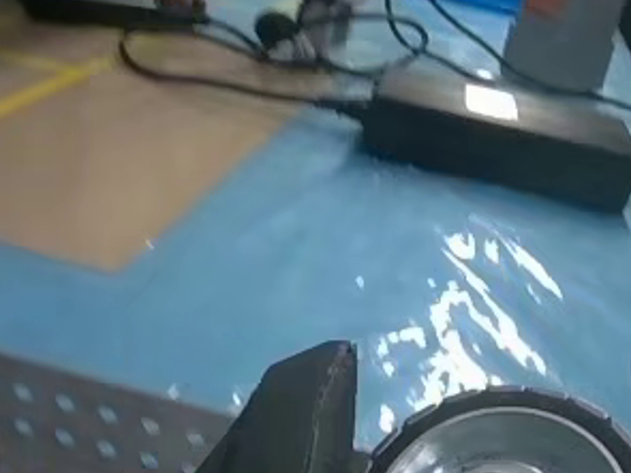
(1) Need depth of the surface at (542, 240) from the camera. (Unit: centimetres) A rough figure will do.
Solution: about 54 cm
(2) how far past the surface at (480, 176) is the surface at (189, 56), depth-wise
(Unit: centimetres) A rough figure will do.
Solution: about 15 cm
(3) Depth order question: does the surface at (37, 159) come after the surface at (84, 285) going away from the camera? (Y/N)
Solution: Y
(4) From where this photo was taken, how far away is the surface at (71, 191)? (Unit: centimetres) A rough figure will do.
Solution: about 49 cm
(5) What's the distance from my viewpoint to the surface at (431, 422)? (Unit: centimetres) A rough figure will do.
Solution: about 10 cm
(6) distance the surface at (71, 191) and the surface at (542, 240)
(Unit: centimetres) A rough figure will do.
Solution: about 29 cm
